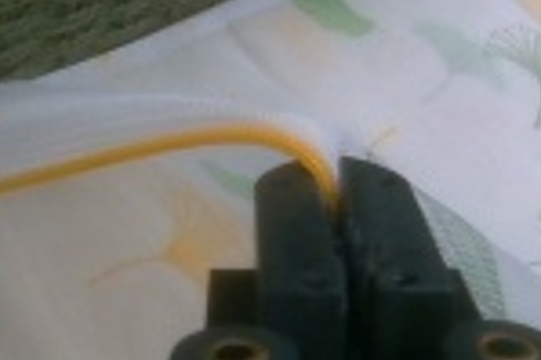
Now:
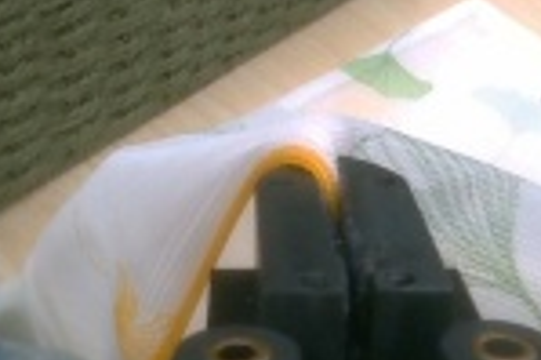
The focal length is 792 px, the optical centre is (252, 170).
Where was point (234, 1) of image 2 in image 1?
out of view
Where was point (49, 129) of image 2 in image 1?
[41, 31]
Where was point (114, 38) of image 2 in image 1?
out of view
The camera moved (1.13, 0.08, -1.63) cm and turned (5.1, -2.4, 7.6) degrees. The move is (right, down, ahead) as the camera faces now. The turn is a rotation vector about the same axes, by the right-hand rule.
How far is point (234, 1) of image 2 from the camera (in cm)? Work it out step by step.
In image 1: out of view, so can't triangulate
Depth by eye: about 37.1 cm
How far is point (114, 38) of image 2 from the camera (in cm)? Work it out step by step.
In image 1: out of view, so can't triangulate
Depth by eye: about 32.3 cm
